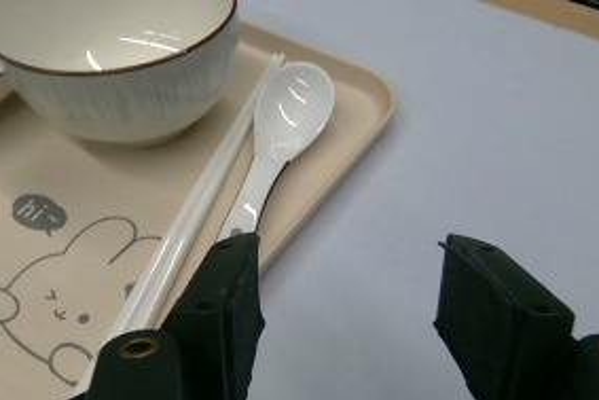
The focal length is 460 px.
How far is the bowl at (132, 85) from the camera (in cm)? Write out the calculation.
Physical size ~ 9.4 cm
Edges: (5, 73), (229, 73)
Size in pixels = 229 - 5 = 224 px
Depth = focal length * physical size / size in pixels = 460 * 9.4 / 224 = 19.3 cm
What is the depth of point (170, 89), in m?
0.199
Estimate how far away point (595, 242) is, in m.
0.225
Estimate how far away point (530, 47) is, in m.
0.317
